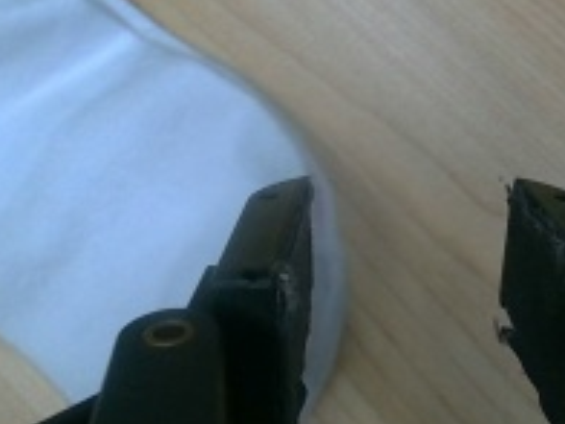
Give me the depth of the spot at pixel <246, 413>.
It's roughly 3.1 inches from the lens.
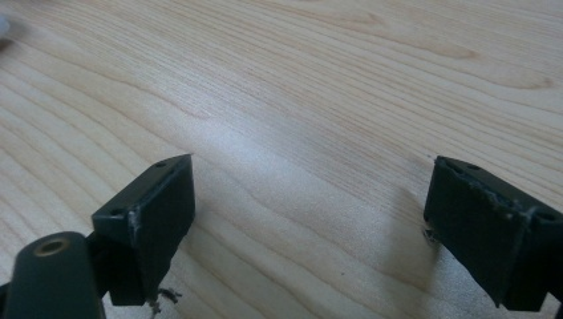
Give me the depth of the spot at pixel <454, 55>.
It's roughly 5.4 inches from the lens.
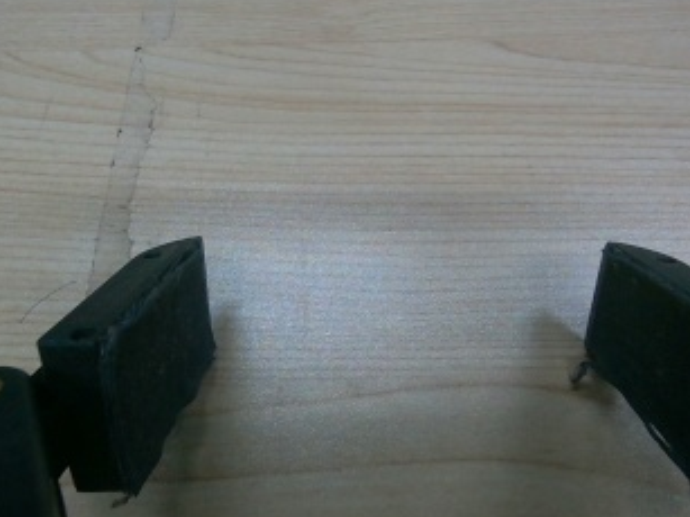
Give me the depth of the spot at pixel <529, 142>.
It's roughly 6.4 inches from the lens.
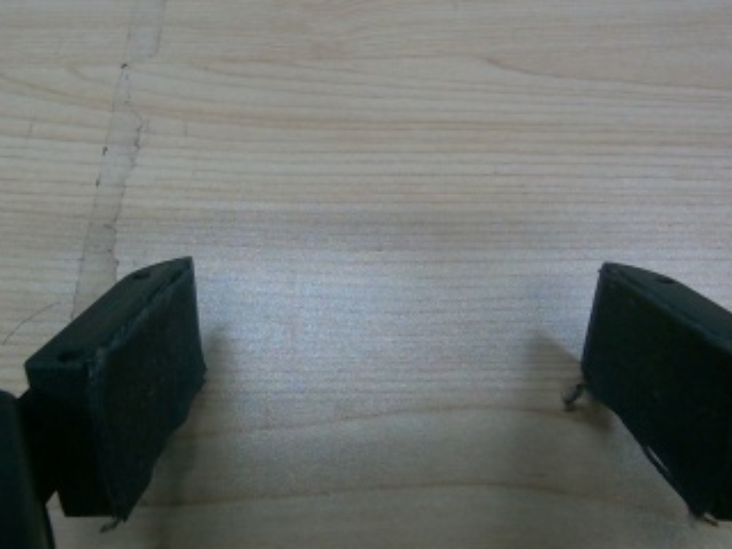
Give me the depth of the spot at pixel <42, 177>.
It's roughly 6.1 inches from the lens.
